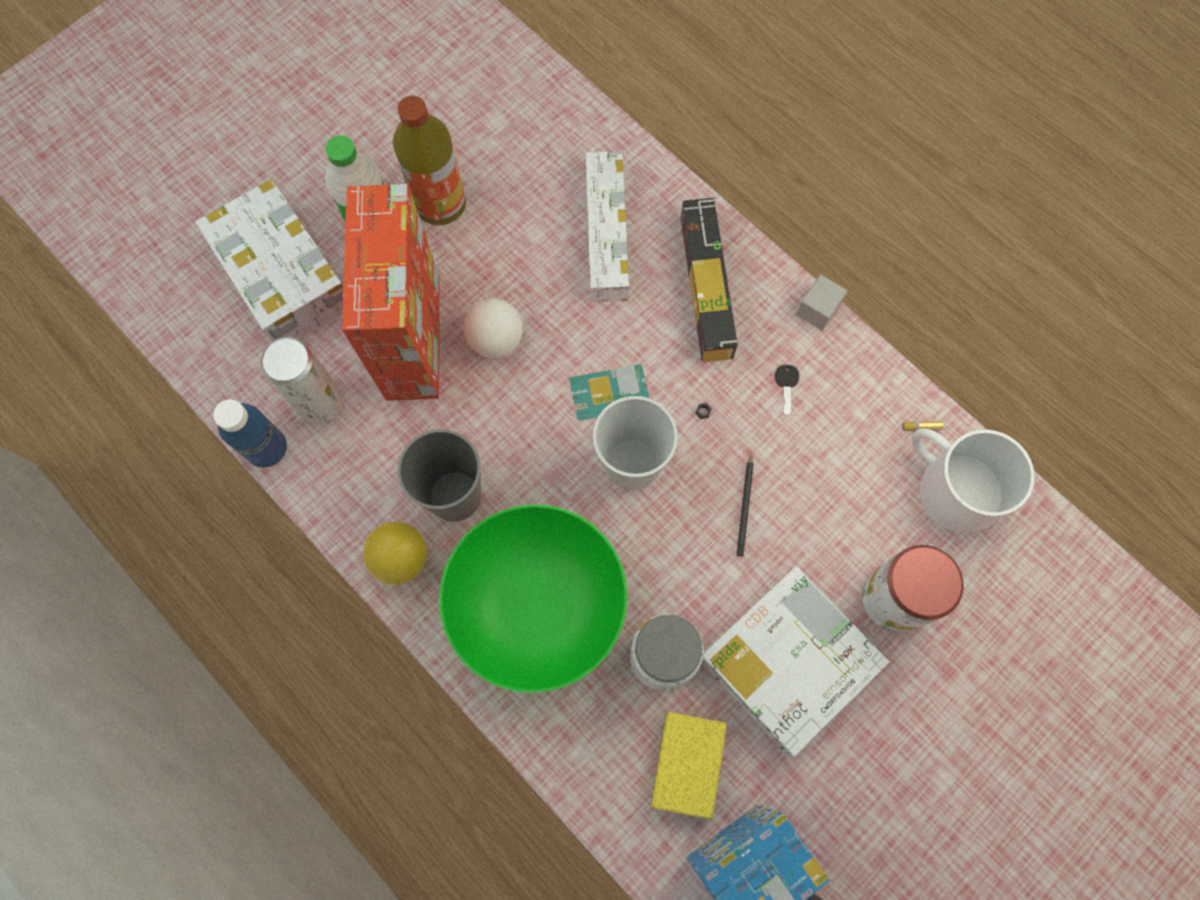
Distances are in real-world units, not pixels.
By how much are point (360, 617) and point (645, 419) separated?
965 mm

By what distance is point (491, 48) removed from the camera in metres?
1.288

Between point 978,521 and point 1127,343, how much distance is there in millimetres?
1174

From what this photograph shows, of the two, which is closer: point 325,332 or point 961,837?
point 961,837

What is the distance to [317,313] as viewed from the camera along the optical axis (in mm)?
1149

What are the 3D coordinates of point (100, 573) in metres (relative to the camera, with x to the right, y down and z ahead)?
(-0.854, 0.211, 1.720)

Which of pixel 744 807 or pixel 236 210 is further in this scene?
pixel 236 210

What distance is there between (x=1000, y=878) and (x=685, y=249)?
753 mm

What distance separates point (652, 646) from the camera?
969 mm

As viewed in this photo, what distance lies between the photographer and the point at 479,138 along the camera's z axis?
1.250m

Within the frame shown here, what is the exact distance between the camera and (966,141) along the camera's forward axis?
2120 millimetres

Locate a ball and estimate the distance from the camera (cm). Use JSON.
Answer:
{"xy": [395, 553], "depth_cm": 103.2}

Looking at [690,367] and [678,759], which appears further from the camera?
[690,367]

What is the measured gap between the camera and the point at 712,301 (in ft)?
3.725

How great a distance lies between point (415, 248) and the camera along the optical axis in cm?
103.4

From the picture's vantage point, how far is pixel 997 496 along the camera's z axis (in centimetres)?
110.8

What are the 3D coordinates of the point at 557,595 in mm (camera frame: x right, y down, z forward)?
(-46, 156, 1079)

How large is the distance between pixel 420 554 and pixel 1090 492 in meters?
1.398
